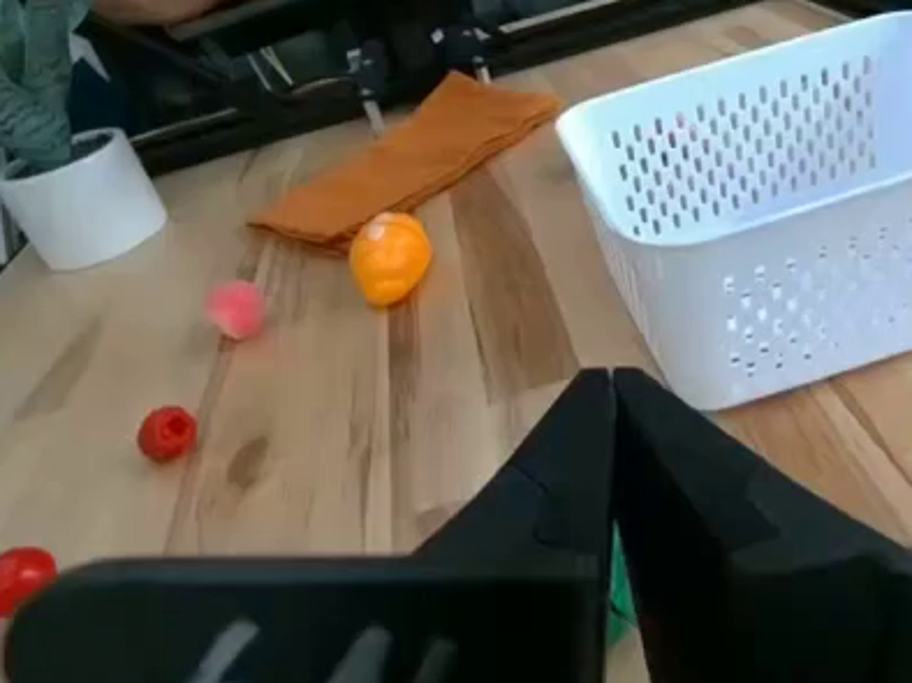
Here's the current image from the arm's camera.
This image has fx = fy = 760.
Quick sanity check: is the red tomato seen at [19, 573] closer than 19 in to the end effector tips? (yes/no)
Yes.

